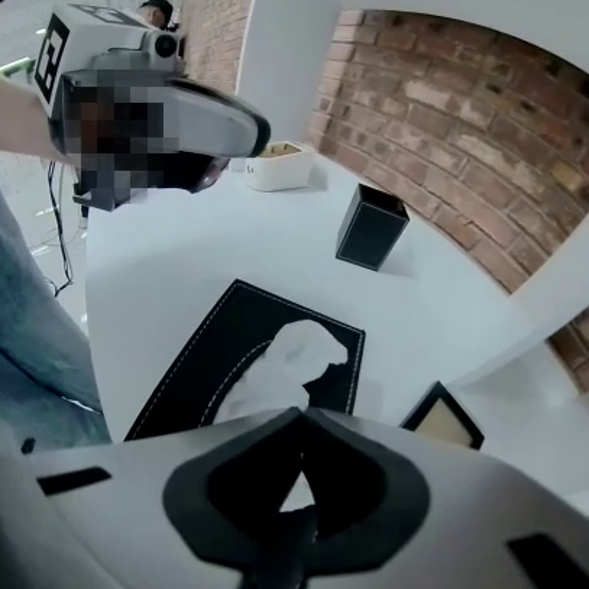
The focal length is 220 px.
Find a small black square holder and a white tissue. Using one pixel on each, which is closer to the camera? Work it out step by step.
Small black square holder: at (371, 229), depth ≈ 33.7 cm
White tissue: at (297, 353), depth ≈ 14.4 cm
Comparison: 14.4 < 33.7
Answer: white tissue
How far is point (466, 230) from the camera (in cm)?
41.0
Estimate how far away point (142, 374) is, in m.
0.214
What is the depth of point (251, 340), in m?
0.151
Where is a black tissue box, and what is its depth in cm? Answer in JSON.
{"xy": [190, 365], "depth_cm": 13.0}
